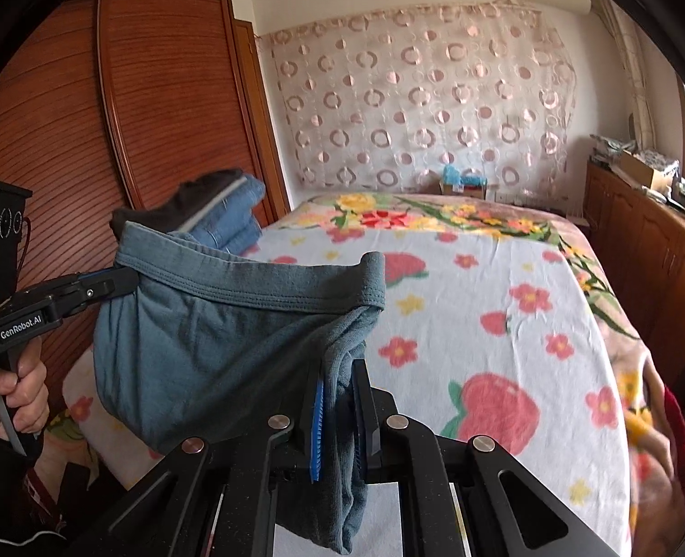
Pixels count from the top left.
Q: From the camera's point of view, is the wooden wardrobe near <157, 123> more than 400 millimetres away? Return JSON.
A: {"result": true}
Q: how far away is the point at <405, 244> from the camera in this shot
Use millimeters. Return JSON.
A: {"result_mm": 418}
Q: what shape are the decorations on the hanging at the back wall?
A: They're round, a mix of rings and solid discs.
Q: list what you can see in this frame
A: A held-up blue-grey garment, black grippers, a hand, a stack of folded clothes, a bed with printed covers, wooden cabinets and a wall hanging.
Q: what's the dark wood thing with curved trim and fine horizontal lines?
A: a wardrobe or closet door
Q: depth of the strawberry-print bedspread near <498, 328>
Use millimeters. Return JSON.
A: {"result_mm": 254}
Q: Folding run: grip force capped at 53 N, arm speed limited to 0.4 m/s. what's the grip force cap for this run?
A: The grip force is capped at 53 N.
